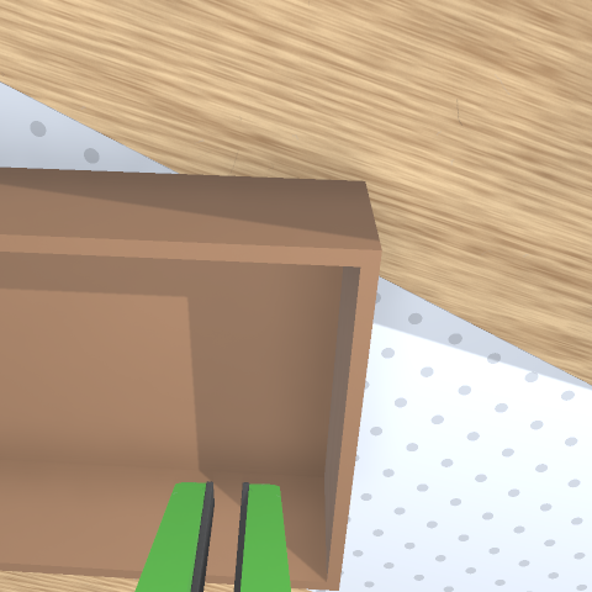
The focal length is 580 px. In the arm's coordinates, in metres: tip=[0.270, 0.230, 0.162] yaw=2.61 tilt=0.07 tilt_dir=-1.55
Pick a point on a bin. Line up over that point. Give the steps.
Bin: pixel (119, 363)
Where the gripper would land: (266, 247)
Error right in the image: about -0.091 m
Error up in the image: about -0.115 m
Image right, in the arm's axes = (cos(yaw), sin(yaw)) = (cos(2.61), sin(2.61)) = (-0.862, 0.507)
Image up, in the arm's axes = (-sin(yaw), cos(yaw)) = (-0.507, -0.862)
Move = error right * image right + error up * image up = -0.091 * (-0.862, 0.507) + (-0.115) * (-0.507, -0.862) = (0.137, 0.053) m
New position = tip + move = (0.270, 0.230) + (0.137, 0.053) = (0.407, 0.283) m
Length of the move = sqrt(0.137^2 + 0.053^2) = 0.147 m
Lined up already (within 0.02 m)? 0.147 >= 0.02, so no
